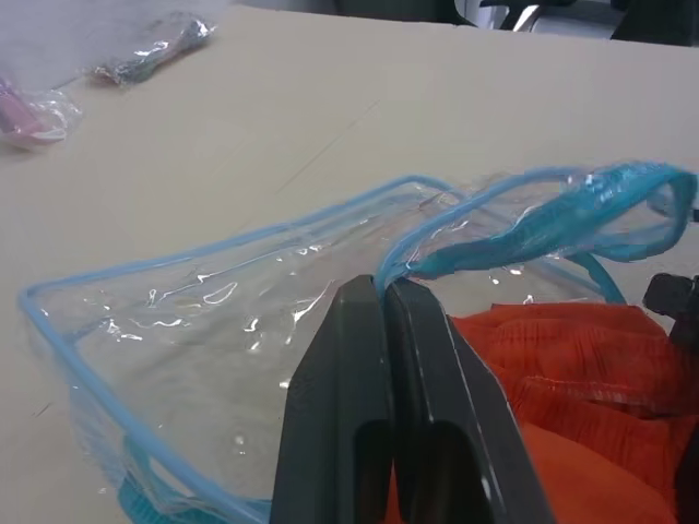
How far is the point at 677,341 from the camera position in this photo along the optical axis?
0.527 ft

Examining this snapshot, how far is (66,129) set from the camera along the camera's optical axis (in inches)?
19.11

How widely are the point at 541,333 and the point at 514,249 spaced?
0.092m

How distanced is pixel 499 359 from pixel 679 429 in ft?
0.203

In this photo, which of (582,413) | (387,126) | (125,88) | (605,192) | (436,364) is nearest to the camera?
(436,364)

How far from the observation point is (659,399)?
150 millimetres

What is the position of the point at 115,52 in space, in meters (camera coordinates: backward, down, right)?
(-0.542, -0.269, -0.298)

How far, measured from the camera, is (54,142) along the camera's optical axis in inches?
18.77

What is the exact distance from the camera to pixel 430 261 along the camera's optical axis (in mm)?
93

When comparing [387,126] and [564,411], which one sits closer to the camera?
[564,411]

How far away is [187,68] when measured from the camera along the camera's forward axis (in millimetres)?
588

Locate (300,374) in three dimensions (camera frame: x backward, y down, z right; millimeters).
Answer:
(-67, 17, -8)

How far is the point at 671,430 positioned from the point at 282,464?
15.1cm

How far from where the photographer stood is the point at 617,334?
167 millimetres

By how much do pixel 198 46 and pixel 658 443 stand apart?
70.6cm

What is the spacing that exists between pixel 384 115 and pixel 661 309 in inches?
12.67

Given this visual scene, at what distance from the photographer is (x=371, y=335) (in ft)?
0.228

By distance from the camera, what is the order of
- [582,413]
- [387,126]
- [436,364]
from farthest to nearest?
[387,126]
[582,413]
[436,364]

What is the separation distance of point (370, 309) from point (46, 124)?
570 mm

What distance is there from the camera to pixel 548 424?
0.150m

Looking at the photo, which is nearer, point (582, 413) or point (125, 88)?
point (582, 413)

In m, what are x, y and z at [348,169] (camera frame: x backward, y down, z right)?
(-0.366, -0.080, 0.000)
